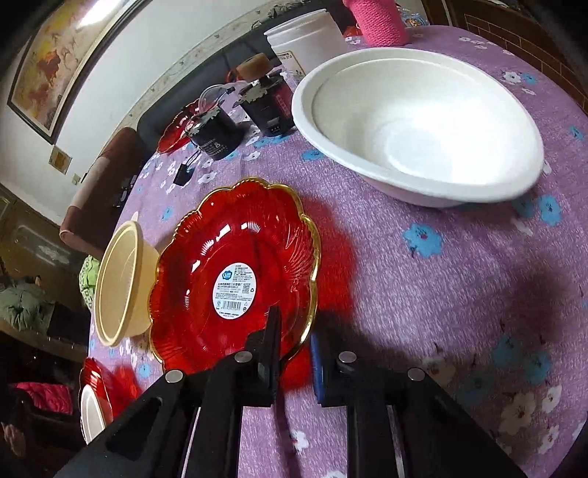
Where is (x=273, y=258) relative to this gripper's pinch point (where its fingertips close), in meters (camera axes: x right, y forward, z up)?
(-0.013, 0.028, 0.033)

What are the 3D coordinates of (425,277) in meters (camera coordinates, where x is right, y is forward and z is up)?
(0.073, 0.107, -0.013)

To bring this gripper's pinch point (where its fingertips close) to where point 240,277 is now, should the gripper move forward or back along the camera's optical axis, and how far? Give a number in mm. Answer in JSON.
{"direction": "forward", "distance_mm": 37}

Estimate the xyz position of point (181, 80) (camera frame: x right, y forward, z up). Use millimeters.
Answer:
(-707, 1014, 1122)

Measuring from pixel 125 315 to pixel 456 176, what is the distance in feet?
0.92

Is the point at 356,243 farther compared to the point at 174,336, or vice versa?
the point at 174,336

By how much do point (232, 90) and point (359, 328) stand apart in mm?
310

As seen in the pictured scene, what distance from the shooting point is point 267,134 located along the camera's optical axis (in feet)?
0.77

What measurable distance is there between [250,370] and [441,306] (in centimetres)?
9.8

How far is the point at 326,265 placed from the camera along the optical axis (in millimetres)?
140

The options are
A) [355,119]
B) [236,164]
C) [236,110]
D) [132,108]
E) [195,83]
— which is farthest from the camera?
[132,108]

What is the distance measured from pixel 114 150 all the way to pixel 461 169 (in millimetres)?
1834

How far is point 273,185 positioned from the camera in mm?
151

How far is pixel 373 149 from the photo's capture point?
0.14 meters

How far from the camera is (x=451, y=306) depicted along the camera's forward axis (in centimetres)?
9.4

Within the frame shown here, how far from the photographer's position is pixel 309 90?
0.12 metres

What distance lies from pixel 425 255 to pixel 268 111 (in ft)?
0.67

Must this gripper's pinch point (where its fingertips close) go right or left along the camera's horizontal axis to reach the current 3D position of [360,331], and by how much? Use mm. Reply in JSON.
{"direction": "right", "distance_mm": 37}

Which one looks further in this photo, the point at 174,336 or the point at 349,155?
the point at 174,336

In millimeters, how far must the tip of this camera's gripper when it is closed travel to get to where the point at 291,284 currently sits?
21

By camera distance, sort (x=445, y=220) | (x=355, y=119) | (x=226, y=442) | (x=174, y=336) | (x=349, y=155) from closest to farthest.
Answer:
1. (x=226, y=442)
2. (x=349, y=155)
3. (x=445, y=220)
4. (x=355, y=119)
5. (x=174, y=336)

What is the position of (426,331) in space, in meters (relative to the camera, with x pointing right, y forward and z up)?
(0.070, 0.096, -0.040)

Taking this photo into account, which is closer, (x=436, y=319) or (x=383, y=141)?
(x=436, y=319)

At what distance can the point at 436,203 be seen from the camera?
96mm

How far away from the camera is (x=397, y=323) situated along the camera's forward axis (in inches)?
4.16

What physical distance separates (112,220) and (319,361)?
1.51 metres

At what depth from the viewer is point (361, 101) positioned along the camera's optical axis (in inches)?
5.34
